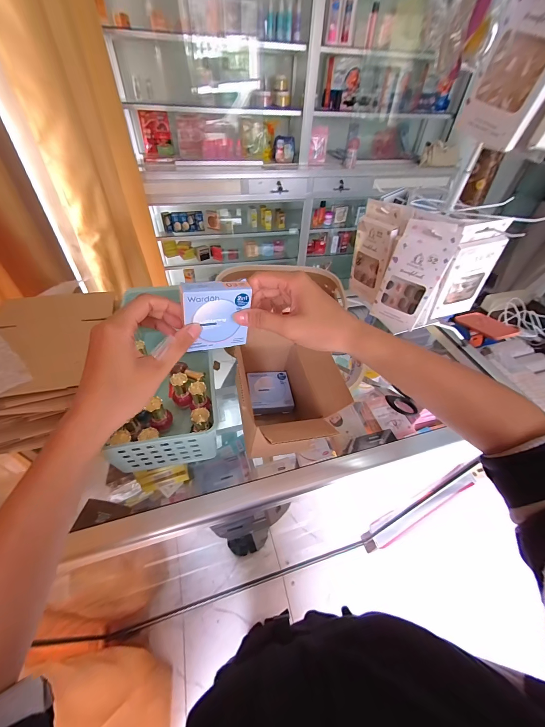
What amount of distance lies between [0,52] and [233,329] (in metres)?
0.856

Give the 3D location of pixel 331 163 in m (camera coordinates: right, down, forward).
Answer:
(0.384, -1.297, 1.808)

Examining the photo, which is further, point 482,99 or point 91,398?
point 482,99

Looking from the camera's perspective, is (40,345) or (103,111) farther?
(103,111)

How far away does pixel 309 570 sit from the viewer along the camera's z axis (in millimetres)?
1111

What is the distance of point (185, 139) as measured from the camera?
5.172 feet

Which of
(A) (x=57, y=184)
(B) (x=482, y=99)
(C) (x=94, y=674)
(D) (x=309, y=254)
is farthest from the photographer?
(D) (x=309, y=254)

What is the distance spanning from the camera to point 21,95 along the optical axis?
62.2 centimetres

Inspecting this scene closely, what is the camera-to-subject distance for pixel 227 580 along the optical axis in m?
1.105

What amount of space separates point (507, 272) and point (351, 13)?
185.7 centimetres

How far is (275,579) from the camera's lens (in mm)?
1119

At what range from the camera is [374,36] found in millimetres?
1366

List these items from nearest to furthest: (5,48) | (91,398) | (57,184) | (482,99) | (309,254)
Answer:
1. (91,398)
2. (482,99)
3. (5,48)
4. (57,184)
5. (309,254)

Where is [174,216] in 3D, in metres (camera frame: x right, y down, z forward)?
(-0.547, -0.822, 1.560)

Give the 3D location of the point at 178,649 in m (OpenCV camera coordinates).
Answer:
(-0.330, 1.003, 0.978)

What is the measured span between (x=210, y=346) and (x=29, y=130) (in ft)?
2.749

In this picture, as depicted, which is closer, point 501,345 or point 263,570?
point 501,345

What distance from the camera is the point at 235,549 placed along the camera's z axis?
3.787ft

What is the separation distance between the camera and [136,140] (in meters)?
1.513

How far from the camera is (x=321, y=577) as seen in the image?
1079mm

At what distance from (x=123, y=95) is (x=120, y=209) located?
0.933m

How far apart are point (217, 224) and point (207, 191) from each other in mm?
173

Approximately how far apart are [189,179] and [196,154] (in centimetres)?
29.5
